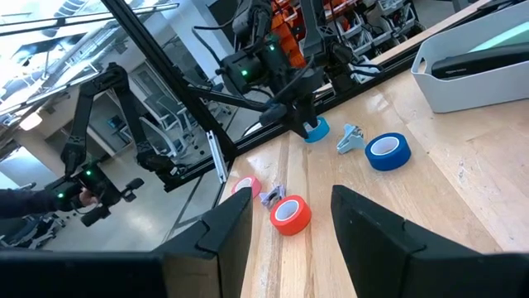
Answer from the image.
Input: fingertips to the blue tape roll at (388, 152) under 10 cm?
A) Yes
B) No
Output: B) No
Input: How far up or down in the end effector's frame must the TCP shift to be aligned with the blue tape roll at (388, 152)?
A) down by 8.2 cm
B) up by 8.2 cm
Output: A) down by 8.2 cm
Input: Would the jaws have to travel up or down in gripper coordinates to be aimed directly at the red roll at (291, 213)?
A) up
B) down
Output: B) down
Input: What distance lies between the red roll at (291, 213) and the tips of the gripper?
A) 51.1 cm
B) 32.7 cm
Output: B) 32.7 cm
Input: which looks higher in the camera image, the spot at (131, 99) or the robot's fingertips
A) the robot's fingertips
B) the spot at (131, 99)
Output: B) the spot at (131, 99)
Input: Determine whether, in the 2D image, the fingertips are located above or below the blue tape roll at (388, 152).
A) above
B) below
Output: B) below
